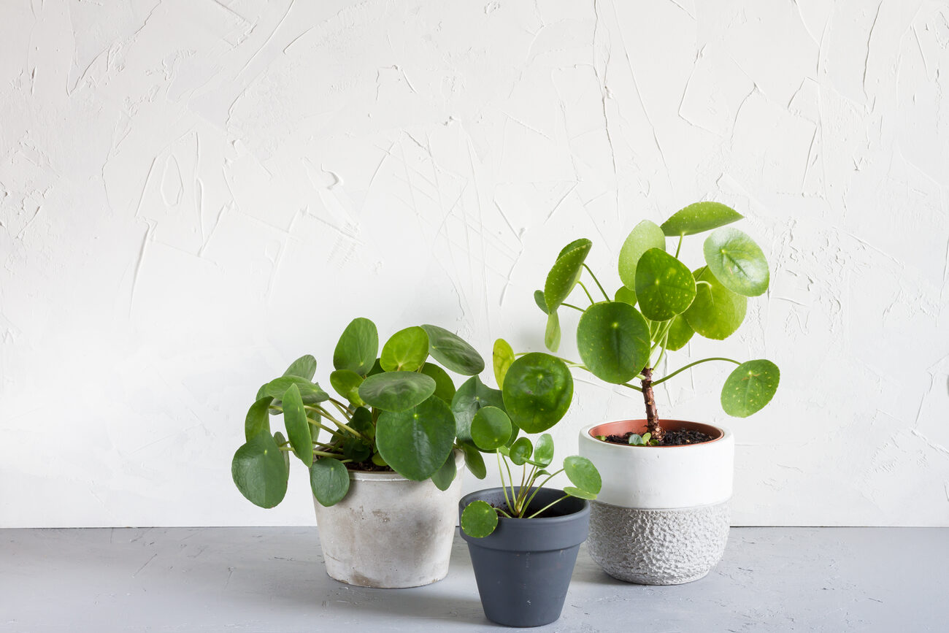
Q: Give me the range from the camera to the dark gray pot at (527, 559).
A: 85.0 cm
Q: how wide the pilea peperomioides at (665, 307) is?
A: 21.9 cm
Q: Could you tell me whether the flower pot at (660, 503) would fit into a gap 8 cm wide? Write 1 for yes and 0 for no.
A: 0
